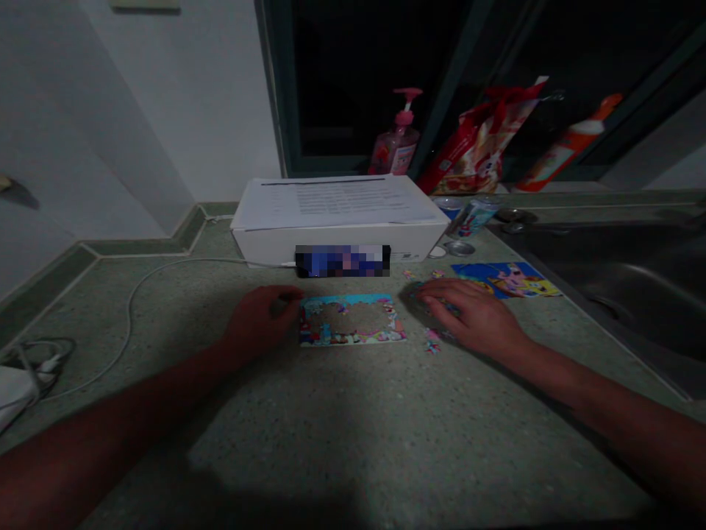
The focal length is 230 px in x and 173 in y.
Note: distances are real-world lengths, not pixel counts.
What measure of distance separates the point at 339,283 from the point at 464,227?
31.6 centimetres

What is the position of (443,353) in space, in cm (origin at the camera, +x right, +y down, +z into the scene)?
(12.1, 15.9, 33.5)

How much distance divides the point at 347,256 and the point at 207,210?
0.41m

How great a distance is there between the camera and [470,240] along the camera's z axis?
0.55 meters

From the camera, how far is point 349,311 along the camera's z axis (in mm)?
367

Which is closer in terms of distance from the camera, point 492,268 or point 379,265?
point 379,265

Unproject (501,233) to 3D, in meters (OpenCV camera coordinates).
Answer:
(0.345, -0.099, 0.601)

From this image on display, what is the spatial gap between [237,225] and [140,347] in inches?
10.58

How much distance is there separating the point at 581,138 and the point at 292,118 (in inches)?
24.14

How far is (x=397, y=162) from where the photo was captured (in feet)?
1.71

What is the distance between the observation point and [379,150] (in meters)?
0.51

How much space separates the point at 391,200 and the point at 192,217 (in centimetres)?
42.6

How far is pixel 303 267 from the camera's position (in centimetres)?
38.9

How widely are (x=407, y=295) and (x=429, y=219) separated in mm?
167

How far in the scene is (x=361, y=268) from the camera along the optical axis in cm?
39.4

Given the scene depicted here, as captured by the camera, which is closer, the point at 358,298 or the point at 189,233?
the point at 358,298

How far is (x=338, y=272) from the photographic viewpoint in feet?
1.29

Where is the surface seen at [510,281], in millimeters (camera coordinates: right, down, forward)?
(279, 39, 460)

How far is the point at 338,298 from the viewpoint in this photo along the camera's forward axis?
15.11 inches

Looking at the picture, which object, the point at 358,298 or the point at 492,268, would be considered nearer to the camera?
the point at 358,298

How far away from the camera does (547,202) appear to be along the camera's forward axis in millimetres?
688
